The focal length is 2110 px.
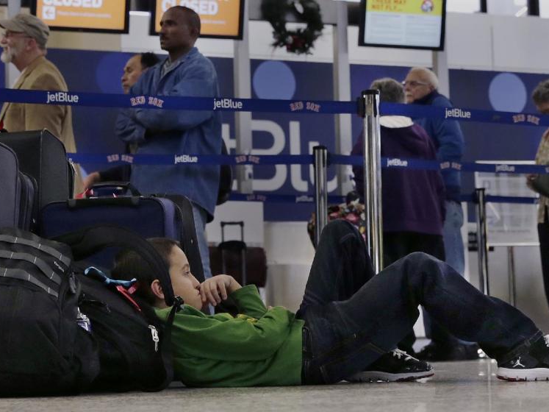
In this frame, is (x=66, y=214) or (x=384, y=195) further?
(x=384, y=195)

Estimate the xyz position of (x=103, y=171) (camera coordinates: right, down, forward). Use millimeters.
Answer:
(-1090, -223, 13487)

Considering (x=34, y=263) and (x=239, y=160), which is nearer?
(x=34, y=263)

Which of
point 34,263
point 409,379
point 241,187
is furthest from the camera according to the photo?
point 241,187

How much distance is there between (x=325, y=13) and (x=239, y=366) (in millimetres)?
11521

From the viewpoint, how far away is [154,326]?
18.3 ft

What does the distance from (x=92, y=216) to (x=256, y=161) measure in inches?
204

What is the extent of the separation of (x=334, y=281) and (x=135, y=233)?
939 mm

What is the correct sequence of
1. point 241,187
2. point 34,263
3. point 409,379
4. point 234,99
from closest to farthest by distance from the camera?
point 34,263 < point 409,379 < point 234,99 < point 241,187

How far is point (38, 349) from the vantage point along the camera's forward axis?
5114mm

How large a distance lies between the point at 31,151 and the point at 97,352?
1994 mm

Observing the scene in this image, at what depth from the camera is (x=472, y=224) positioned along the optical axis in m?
18.5

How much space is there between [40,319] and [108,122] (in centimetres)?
1198

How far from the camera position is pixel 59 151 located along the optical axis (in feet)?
24.6

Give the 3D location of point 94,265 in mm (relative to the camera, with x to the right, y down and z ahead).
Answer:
(-569, 189, 6665)

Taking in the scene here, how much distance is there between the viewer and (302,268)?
17.6 meters

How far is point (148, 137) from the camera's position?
36.9 feet

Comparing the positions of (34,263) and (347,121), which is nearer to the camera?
(34,263)

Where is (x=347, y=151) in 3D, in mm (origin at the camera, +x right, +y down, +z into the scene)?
(589, -433, 16915)

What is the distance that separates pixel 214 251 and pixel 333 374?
1035cm

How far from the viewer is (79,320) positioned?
5365 mm

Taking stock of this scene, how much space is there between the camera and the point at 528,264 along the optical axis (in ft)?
58.5

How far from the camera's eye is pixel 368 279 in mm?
6700
